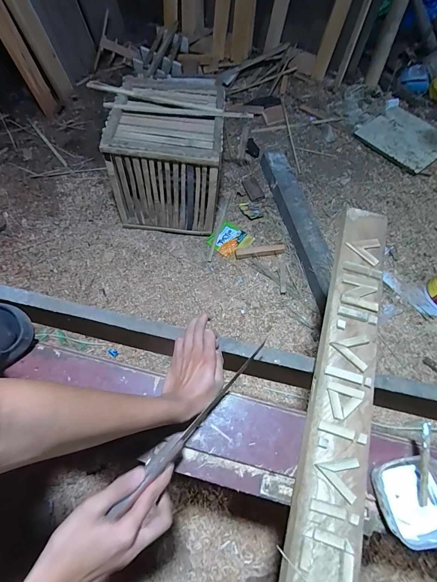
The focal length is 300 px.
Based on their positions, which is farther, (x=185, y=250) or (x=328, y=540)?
(x=185, y=250)

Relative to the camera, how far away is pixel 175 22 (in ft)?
6.221

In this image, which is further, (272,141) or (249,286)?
(272,141)

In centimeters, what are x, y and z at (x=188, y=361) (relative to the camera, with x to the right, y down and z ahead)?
(-4.6, 10.9, 46.0)

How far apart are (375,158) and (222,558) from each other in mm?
1866

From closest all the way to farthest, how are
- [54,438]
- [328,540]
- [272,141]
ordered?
[54,438] < [328,540] < [272,141]

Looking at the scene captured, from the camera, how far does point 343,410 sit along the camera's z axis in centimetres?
43.9

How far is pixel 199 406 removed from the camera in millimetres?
427

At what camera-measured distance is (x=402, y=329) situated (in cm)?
117.7

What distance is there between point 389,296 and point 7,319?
49.70 inches

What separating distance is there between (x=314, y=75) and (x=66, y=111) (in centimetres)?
157.0

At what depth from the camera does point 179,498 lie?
79.7 centimetres

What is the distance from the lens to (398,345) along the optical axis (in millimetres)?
1159

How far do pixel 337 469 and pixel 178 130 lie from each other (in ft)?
3.802

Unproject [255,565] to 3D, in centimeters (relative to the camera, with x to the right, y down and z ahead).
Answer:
(8.6, 64.8, 70.5)

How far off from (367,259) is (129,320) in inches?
18.39

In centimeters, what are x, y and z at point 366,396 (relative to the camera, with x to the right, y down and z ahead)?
(22.2, 15.9, 44.9)

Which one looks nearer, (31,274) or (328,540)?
(328,540)

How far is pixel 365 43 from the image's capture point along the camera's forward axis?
1.845 m

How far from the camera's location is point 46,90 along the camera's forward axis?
166.5 centimetres

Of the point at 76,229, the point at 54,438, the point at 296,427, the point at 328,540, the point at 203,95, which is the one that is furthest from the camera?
the point at 76,229

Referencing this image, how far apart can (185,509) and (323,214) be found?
1317 mm

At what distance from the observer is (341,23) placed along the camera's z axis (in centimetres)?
177.2
